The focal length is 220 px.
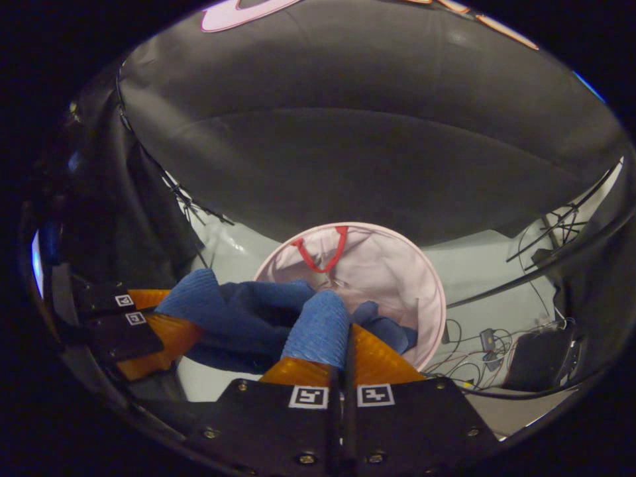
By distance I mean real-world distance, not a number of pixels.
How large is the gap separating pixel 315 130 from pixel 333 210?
1.079 feet

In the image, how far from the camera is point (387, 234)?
0.455 metres

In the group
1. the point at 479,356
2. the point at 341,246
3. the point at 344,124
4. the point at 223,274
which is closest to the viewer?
the point at 344,124

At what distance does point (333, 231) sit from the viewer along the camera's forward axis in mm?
479

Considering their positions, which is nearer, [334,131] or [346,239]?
[334,131]

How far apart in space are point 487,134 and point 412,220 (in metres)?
0.415

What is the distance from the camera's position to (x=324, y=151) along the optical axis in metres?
0.464

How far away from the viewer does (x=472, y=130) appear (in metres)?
0.288

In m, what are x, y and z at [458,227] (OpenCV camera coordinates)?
(0.491, -0.047, 0.630)

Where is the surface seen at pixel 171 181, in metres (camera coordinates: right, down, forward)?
(-0.598, -0.261, 0.675)

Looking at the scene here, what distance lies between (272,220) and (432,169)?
62.2 cm

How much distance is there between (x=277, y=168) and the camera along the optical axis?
0.550 meters

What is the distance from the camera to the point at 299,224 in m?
0.831

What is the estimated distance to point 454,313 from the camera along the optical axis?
70.2cm

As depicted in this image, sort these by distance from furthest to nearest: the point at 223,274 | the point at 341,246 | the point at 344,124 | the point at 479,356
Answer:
the point at 223,274 > the point at 479,356 > the point at 341,246 > the point at 344,124

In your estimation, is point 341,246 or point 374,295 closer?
point 341,246

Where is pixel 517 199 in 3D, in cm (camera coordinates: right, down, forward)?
(57.9, -13.8, 40.4)

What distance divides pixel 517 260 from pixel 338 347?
1.221 m

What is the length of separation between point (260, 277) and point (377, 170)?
391 millimetres

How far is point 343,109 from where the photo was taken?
0.349 m

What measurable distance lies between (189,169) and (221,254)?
0.604m

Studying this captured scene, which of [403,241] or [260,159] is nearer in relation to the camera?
[403,241]

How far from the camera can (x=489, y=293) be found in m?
0.371
